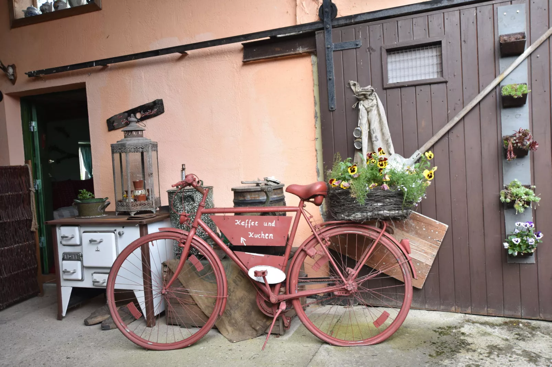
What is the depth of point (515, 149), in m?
2.92
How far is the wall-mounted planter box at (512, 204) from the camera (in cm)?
297.9
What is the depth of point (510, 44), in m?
2.88
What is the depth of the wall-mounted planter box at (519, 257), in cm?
299.8
